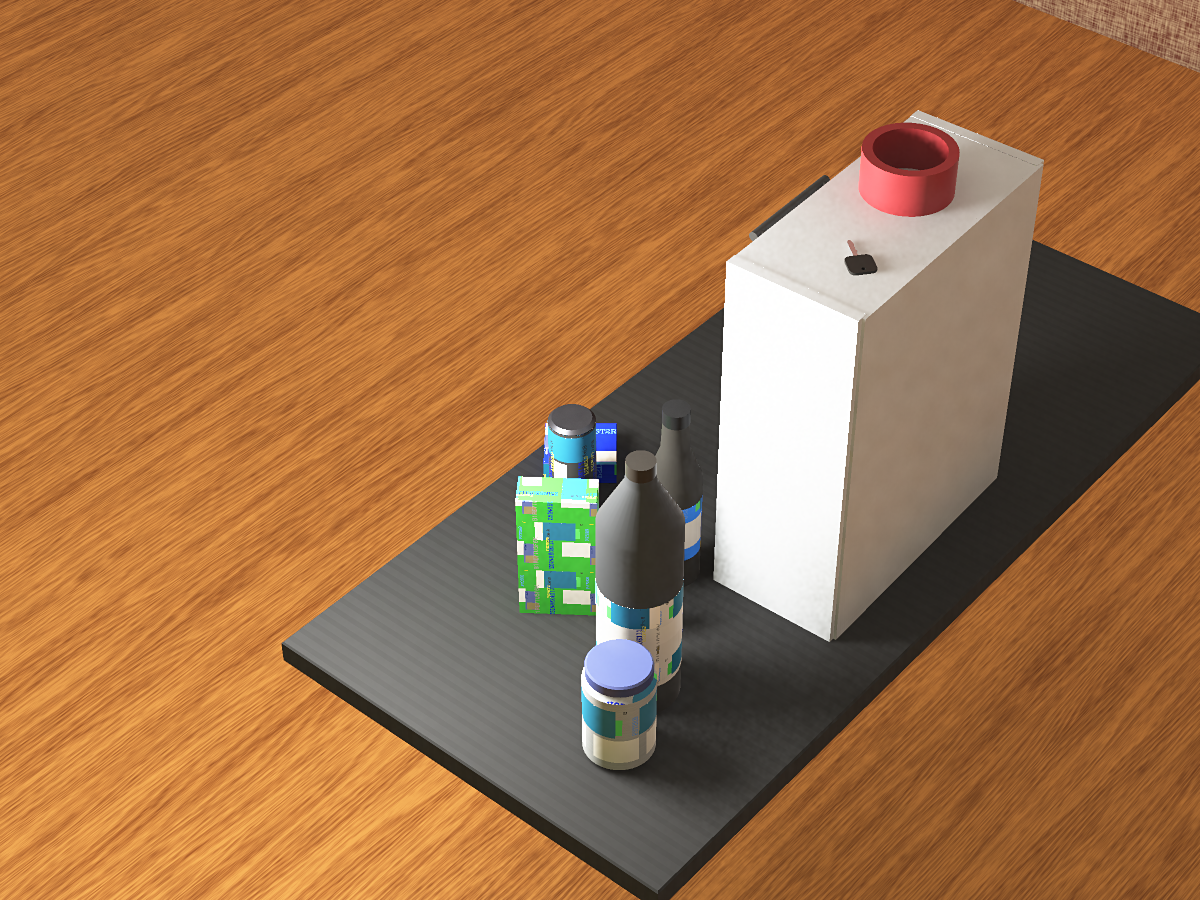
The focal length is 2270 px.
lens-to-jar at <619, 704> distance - 7.3 feet
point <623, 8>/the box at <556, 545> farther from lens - point <623, 8>
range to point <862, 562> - 7.8 feet
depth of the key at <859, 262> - 7.2 feet
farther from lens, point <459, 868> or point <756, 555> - point <459, 868>
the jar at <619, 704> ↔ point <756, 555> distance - 0.9 feet
